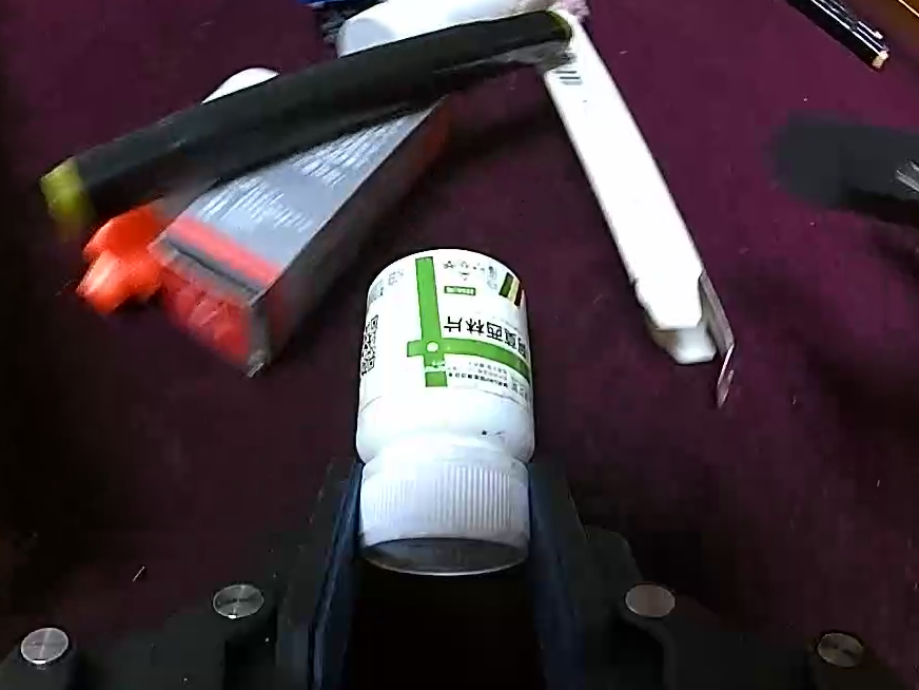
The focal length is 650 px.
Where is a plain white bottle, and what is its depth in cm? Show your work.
Location: (447, 357)
Endpoints: (445, 249), (445, 574)
Span in the image = 574 - 249 = 325 px
Physical span ≈ 6.1 cm
Distance from the camera = focal length * physical span / span in the image = 650 * 6.1 / 325 = 12.2 cm
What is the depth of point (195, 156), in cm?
12.6
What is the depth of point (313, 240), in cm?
13.3
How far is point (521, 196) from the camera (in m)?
0.188
